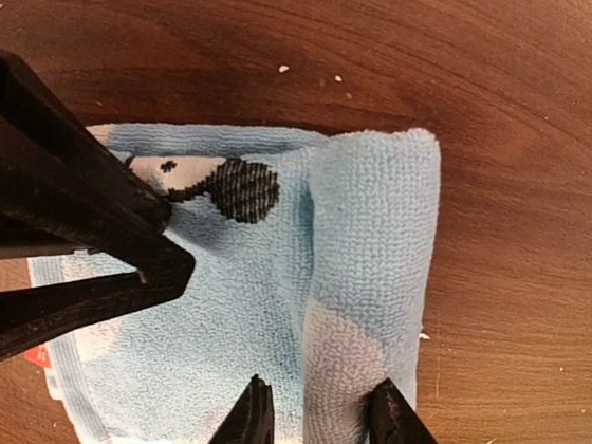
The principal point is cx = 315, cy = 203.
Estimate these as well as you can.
<question>Give me the signed offset of the orange tag from the camera along each of the axes x right, y down, z forward, in inches.</question>
<answer>(-5.1, 2.8, 4.8)</answer>
